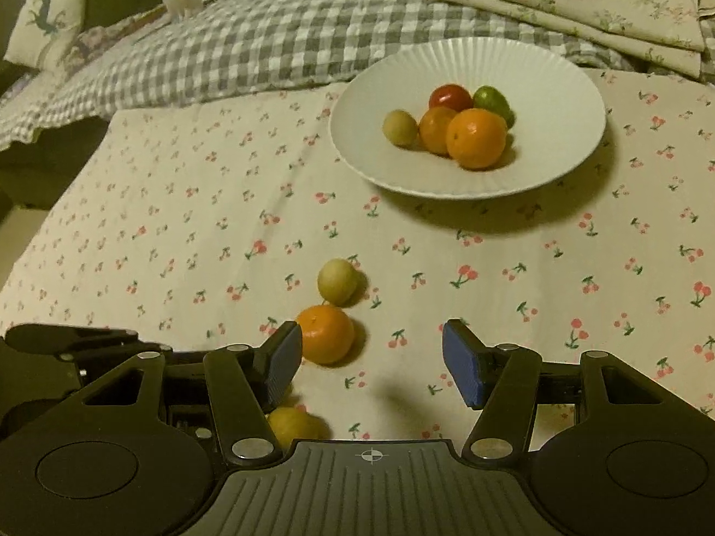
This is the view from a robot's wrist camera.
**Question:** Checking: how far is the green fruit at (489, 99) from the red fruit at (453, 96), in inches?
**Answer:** 1.2

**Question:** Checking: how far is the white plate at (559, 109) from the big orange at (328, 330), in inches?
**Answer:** 9.3

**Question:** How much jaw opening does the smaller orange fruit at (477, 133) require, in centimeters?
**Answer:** 4.0

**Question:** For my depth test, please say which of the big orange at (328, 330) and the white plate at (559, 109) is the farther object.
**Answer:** white plate

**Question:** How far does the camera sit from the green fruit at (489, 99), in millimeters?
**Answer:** 295

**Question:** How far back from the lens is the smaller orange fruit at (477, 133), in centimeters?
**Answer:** 25.3

